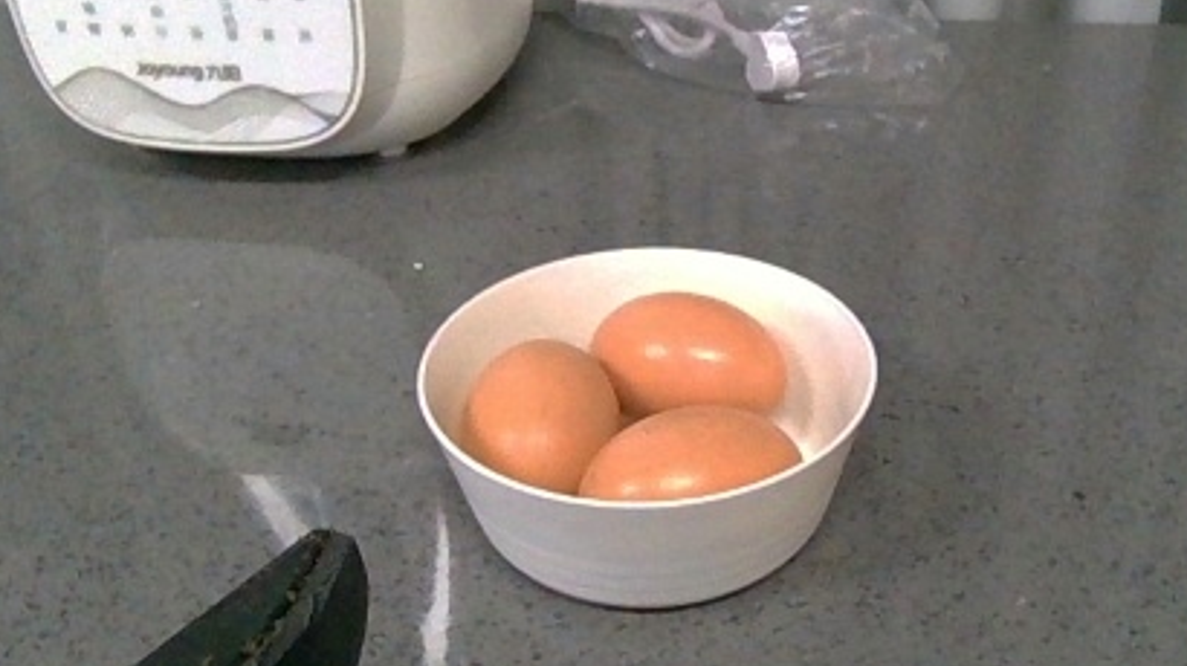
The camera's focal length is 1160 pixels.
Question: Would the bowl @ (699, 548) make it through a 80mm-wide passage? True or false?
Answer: false

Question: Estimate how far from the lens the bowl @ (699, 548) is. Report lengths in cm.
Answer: 26.9

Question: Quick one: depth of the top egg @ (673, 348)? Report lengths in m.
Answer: 0.321

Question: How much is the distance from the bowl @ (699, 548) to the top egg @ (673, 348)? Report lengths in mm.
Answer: 69

